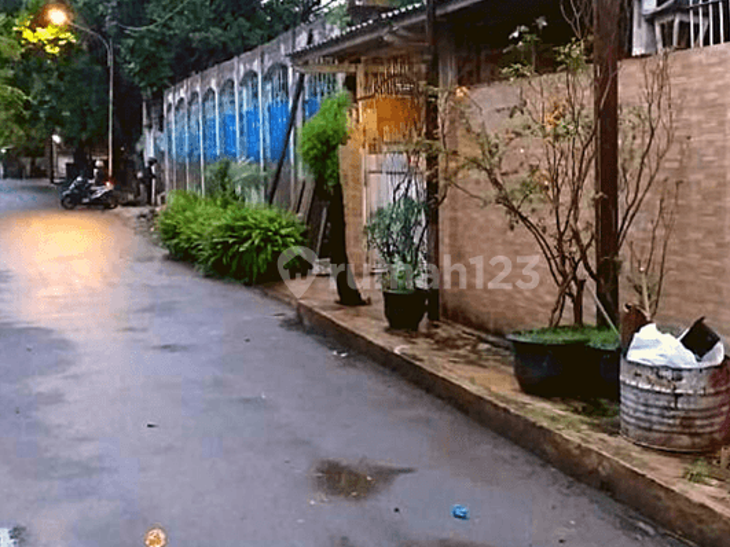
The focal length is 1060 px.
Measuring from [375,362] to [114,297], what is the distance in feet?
19.4

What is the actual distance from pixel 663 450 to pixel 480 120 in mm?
4470

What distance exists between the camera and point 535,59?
9101mm

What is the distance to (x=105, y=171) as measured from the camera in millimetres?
40623

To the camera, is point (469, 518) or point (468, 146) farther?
point (468, 146)

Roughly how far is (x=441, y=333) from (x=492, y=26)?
9.97 feet

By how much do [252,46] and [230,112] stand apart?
7845 millimetres

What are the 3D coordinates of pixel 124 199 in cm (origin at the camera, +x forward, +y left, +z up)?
(3804, 857, 262)

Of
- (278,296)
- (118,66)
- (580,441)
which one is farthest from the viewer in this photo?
(118,66)

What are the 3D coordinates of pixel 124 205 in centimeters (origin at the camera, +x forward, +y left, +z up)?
(3693, 833, 236)

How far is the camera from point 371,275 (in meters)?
13.7

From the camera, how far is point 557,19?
31.5 ft

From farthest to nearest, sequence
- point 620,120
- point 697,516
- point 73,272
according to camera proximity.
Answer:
point 73,272 > point 620,120 > point 697,516

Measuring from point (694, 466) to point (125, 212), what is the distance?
29.7 meters

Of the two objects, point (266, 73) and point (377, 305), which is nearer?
point (377, 305)

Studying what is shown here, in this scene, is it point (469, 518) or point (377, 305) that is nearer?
point (469, 518)

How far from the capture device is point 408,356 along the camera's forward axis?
8767mm

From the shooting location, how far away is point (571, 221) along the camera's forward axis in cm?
745

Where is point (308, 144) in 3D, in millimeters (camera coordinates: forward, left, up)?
(12050, 640, 1464)

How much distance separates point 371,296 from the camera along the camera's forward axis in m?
12.5

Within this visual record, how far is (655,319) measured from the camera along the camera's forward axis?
7086 millimetres

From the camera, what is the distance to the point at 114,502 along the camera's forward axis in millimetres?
5623

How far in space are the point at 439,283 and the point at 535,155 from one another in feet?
8.02
